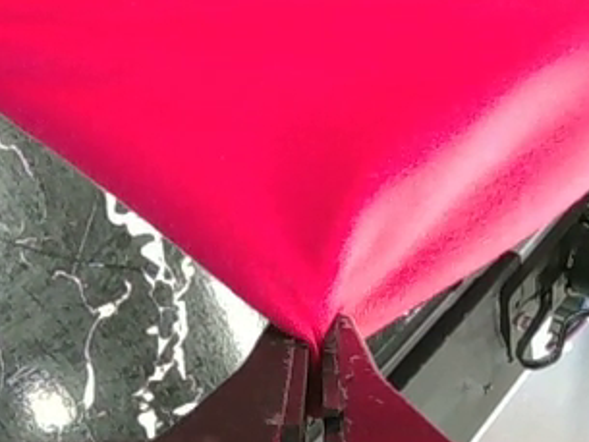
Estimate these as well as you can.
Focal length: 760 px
Estimate the camera's range to the point at (155,261). [inches] Roughly is fine.
11 in.
Estimate the camera's range to the point at (145,255). [inches] Roughly is fine.
11 in.
Estimate the camera's range to the point at (582,165). [inches] Roughly is fine.
8 in.
Estimate the camera's range to the point at (238,319). [inches] Roughly is fine.
13 in.
Estimate the camera's range to the point at (232,265). [inches] Roughly is fine.
6 in.
Estimate the camera's range to the point at (45,95). [inches] Roughly is fine.
7 in.
